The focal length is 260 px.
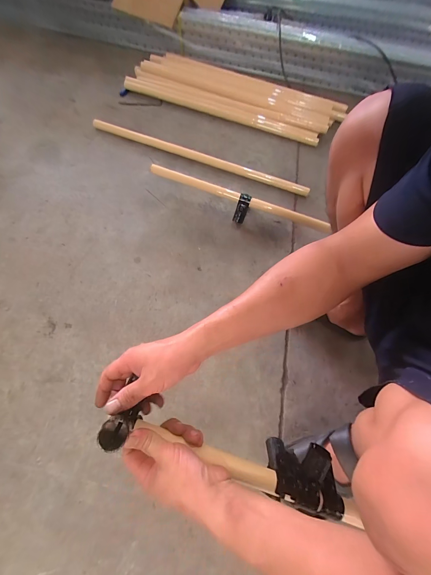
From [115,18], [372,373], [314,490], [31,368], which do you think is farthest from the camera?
[115,18]

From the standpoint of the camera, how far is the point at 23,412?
528mm

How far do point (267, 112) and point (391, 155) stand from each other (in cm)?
77.5

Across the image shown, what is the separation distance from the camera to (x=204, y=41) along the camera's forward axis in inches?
42.46

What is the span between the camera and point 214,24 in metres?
1.036

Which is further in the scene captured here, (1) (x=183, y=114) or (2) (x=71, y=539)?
(1) (x=183, y=114)

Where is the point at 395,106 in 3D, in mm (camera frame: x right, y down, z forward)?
(207, -208, 302)

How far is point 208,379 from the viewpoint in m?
0.575

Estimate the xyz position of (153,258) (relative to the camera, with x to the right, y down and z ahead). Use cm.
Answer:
(-16.9, -7.9, 69.2)

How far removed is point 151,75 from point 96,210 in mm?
722

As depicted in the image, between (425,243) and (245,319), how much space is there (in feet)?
0.709

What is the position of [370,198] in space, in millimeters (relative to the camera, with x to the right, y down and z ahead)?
(212, -122, 363)

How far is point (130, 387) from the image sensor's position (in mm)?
332

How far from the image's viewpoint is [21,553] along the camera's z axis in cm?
44.1

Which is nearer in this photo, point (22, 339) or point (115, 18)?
point (22, 339)

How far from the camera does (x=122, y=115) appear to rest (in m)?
1.018

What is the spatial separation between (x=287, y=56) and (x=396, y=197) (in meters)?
1.083

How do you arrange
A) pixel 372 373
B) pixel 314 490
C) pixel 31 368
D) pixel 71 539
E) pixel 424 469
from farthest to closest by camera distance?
pixel 372 373 > pixel 31 368 > pixel 71 539 > pixel 314 490 > pixel 424 469

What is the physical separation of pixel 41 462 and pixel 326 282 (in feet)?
1.977

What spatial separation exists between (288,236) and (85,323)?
602 mm

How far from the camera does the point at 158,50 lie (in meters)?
1.260

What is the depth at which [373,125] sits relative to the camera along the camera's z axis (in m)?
0.321

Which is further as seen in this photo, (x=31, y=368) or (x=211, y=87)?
(x=211, y=87)
